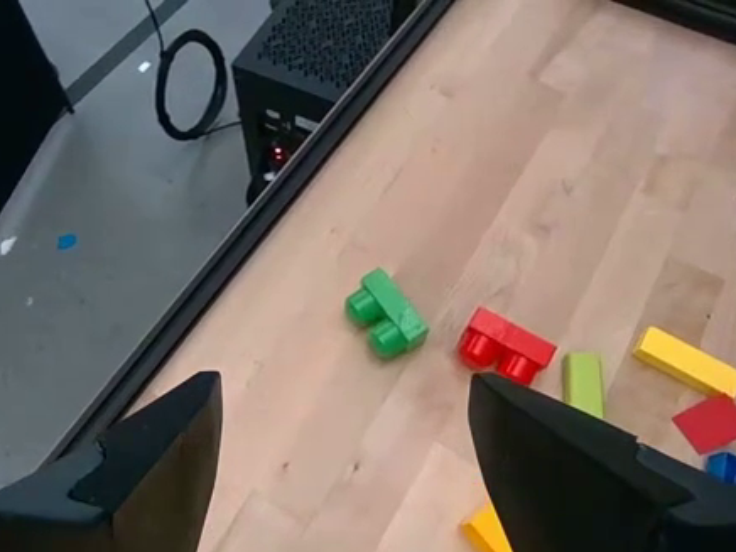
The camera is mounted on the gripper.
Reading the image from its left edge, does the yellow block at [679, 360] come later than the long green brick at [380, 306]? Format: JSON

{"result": "yes"}

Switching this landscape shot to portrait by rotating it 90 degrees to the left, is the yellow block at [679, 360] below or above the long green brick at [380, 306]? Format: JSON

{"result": "above"}

